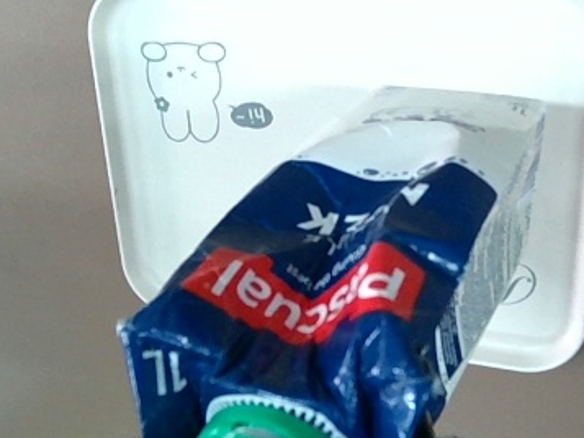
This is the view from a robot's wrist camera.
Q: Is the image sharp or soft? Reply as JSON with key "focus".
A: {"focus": "soft"}
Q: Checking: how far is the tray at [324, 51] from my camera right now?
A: about 34.9 centimeters
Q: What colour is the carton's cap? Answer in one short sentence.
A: The cap is green.
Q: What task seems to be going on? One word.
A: Grasping
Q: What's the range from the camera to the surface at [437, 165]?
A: about 15.2 centimeters
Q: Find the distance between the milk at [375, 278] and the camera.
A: about 11.4 centimeters
